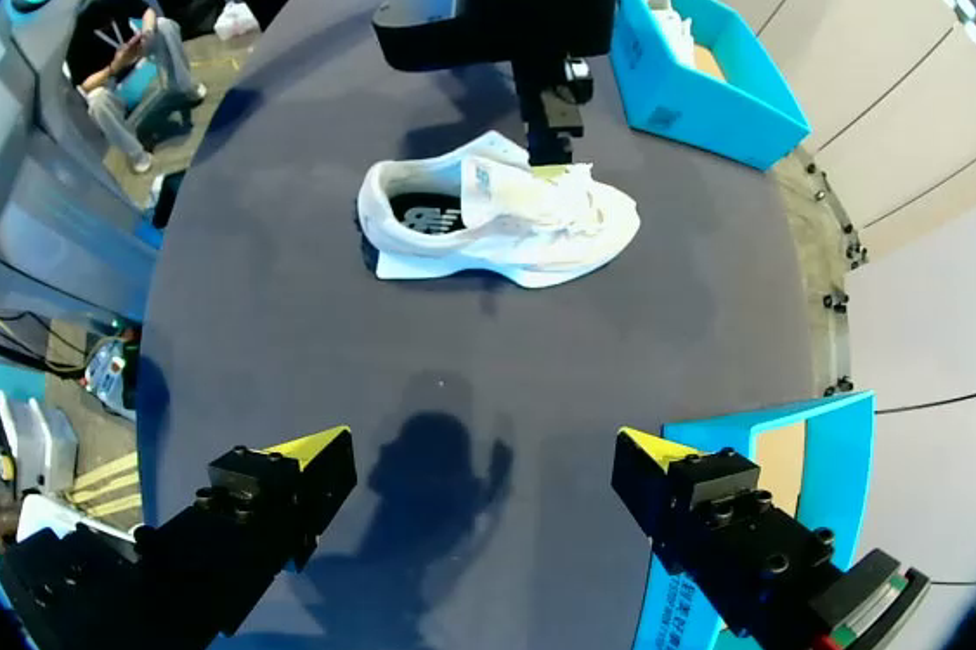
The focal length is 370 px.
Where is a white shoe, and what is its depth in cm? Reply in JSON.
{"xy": [474, 208], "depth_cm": 30.1}
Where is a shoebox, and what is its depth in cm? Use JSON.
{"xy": [732, 108], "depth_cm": 37.4}
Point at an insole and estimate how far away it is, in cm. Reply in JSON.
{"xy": [432, 214], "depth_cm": 34.6}
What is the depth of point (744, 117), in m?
0.383
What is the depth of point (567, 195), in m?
0.313
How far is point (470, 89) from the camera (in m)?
0.449
